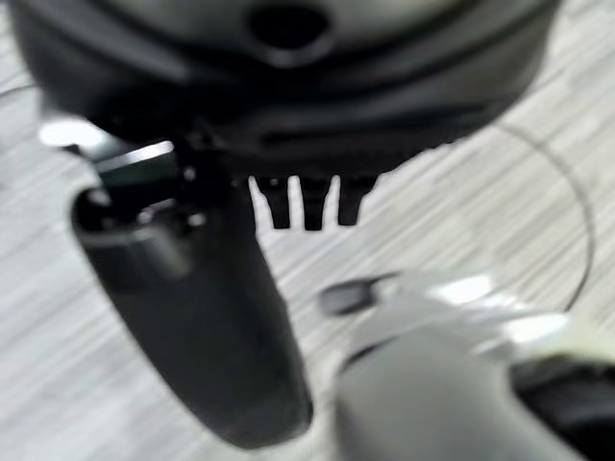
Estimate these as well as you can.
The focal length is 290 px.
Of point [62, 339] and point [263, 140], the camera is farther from point [62, 339].
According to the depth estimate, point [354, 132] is 6.1 cm from the camera.
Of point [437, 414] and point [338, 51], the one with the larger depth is point [437, 414].
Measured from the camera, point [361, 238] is 58.6 cm away.
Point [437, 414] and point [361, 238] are 46.6 cm apart.
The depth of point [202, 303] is 9.1 cm.
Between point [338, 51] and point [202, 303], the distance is 7.7 cm.
